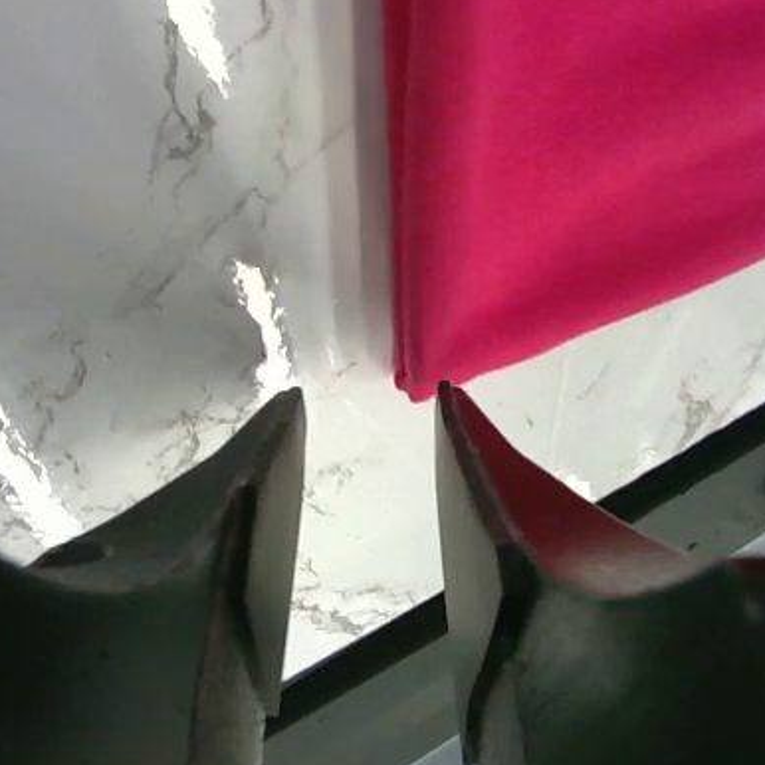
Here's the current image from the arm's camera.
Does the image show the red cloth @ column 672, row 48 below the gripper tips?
no
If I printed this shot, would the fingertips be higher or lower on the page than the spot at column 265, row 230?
lower
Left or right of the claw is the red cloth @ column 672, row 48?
right
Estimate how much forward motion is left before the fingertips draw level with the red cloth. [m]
0.048 metres
